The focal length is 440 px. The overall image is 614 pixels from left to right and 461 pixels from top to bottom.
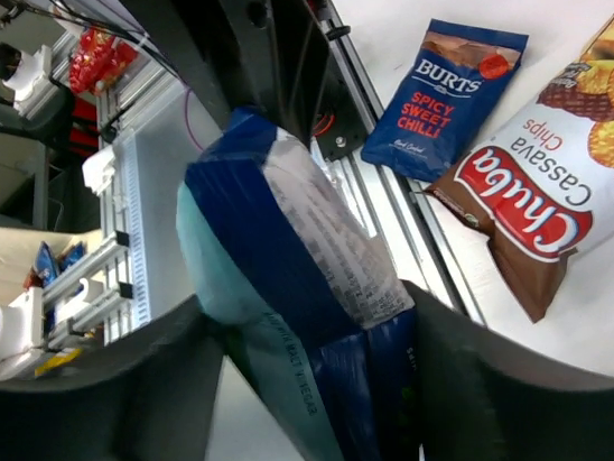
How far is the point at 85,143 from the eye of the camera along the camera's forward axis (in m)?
2.343

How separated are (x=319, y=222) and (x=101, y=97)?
1155 millimetres

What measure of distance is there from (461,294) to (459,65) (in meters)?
0.266

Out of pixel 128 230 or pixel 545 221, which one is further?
pixel 128 230

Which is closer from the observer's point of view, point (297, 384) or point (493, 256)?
point (297, 384)

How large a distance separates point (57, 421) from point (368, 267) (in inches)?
2.71

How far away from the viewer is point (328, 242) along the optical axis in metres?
0.097

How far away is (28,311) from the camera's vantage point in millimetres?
885

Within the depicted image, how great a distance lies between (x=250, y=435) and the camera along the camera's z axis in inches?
21.88

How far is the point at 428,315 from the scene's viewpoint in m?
0.107

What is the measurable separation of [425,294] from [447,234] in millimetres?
381

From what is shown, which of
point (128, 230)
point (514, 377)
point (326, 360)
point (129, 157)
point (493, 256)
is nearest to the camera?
point (514, 377)

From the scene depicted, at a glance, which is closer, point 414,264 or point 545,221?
point 545,221

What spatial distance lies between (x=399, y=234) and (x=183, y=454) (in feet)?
1.452

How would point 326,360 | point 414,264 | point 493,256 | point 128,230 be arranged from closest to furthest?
1. point 326,360
2. point 493,256
3. point 414,264
4. point 128,230

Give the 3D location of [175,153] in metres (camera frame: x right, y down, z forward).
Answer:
(-0.248, -0.146, 0.833)

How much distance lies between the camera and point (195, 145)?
31.55 inches

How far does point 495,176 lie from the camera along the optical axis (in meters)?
0.398

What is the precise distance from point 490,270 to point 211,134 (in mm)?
536

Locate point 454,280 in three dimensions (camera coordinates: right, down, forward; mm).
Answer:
(158, 54, 466)

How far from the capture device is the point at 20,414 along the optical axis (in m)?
0.048

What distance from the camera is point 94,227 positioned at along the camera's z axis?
8.645 ft

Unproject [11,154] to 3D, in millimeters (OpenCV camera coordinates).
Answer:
(-1999, -516, 2985)
